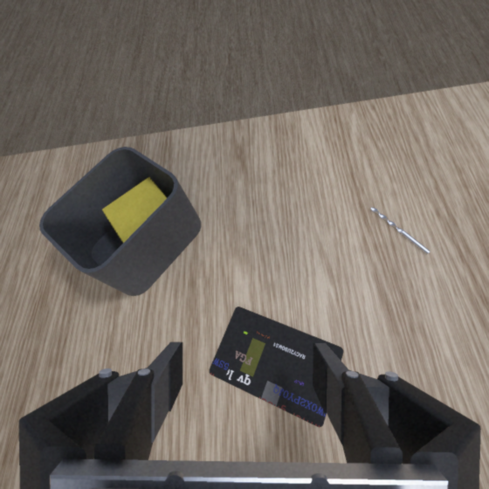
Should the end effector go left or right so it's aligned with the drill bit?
right
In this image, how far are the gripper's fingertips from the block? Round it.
16 cm
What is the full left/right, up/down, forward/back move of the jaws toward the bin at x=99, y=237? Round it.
14 cm to the left, 7 cm up and 12 cm forward
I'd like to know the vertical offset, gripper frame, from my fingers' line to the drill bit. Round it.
7 cm up
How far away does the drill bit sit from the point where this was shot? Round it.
23 cm
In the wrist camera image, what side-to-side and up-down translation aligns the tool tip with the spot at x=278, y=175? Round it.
3 cm to the right and 13 cm up
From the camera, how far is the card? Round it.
21 cm
